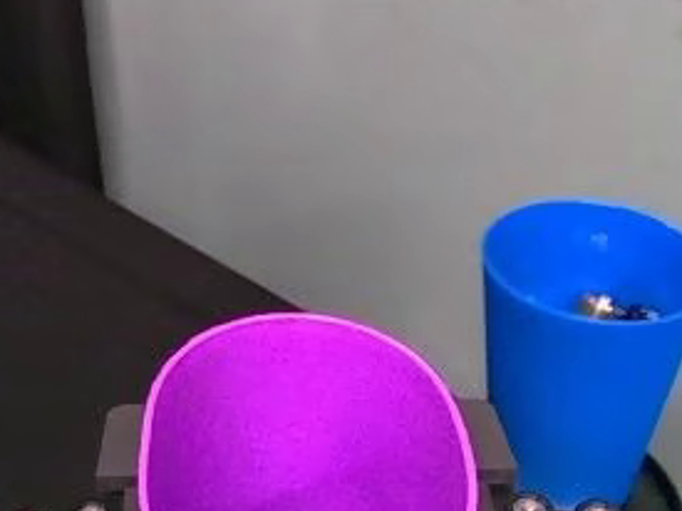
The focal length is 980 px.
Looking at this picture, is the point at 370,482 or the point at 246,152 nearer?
the point at 370,482

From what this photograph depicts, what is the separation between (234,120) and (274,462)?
2.701 ft

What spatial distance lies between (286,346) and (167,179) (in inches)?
38.09

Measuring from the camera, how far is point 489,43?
0.72 meters

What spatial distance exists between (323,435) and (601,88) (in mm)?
551

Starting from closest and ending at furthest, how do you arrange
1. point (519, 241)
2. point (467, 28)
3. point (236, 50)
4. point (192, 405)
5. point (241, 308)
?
point (192, 405), point (519, 241), point (241, 308), point (467, 28), point (236, 50)

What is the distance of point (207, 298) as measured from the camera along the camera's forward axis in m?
0.56

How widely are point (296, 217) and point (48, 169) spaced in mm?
335

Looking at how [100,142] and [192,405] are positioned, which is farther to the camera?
[100,142]

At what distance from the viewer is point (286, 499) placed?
183 mm

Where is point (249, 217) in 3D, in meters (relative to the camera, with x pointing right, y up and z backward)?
(-0.097, 0.041, -1.030)

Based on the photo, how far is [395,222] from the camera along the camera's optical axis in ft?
2.87

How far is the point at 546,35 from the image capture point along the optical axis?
27.09 inches

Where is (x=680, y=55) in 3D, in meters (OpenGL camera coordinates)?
(0.212, 0.126, -0.628)

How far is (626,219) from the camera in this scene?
30.9cm

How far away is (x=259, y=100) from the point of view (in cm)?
93.6

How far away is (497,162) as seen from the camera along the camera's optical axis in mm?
767

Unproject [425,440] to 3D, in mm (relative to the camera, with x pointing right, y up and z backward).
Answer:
(13, -30, -166)

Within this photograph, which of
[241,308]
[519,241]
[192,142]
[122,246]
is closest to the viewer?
[519,241]

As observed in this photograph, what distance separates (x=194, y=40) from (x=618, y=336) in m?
0.78

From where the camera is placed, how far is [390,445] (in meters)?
0.17

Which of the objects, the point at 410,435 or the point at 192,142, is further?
the point at 192,142

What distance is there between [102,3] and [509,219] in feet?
2.76
